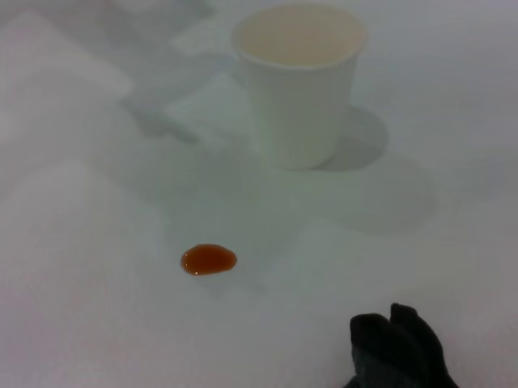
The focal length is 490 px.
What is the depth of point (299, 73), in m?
0.262
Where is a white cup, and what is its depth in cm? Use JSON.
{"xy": [297, 48], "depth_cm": 31.1}
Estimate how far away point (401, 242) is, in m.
0.291
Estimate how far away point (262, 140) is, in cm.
32.7
